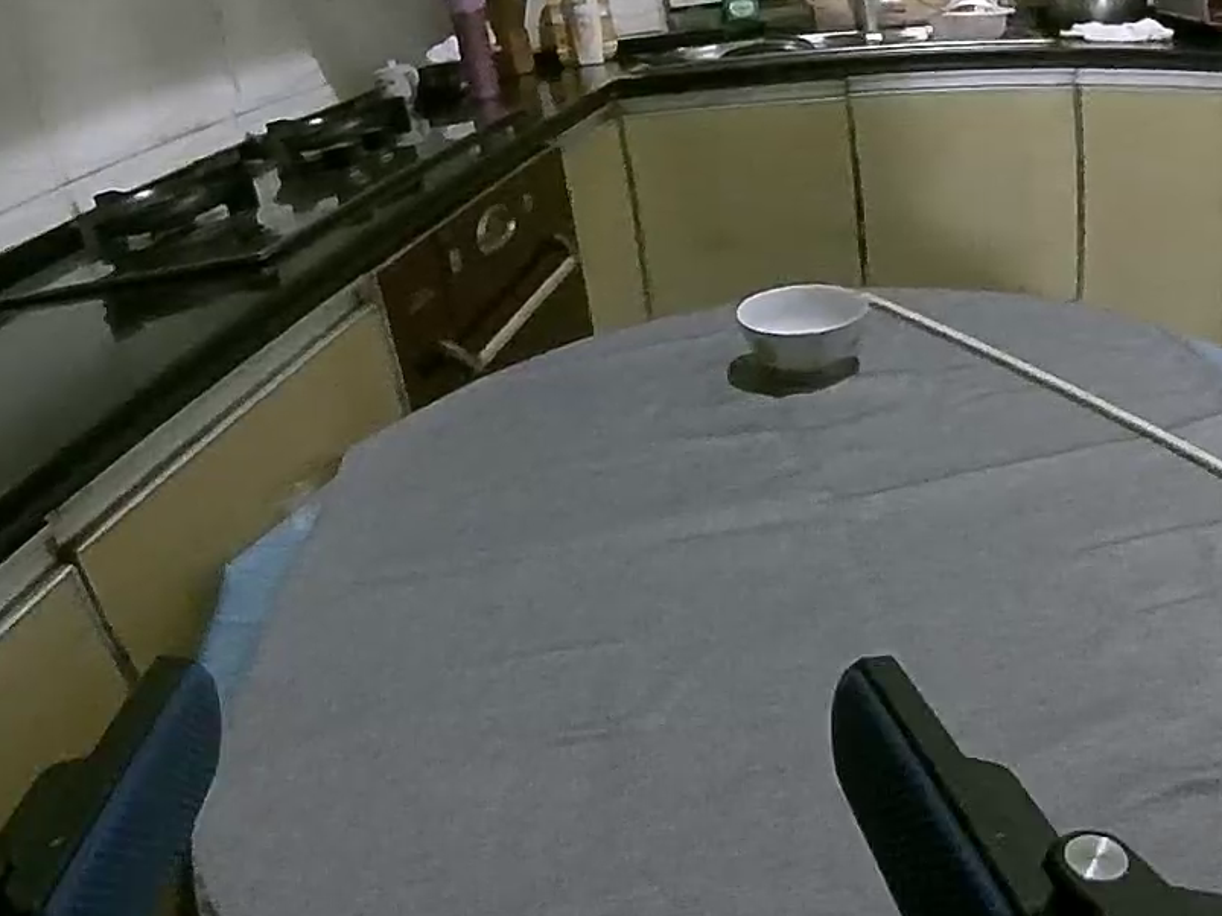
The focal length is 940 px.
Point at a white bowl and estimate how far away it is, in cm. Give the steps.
Pixel: (804, 327)
Opposite edges: (741, 329), (859, 329)
Size in the image = 859 - 741 = 118 px
True size ≈ 10.0 cm
Depth = focal length · true size / size in the image = 940 · 10.0 / 118 = 79.7 cm
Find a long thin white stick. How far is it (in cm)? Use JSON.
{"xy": [904, 314], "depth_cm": 86.4}
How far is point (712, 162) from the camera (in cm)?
166.7
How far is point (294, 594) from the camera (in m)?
0.640
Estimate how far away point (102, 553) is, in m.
0.563
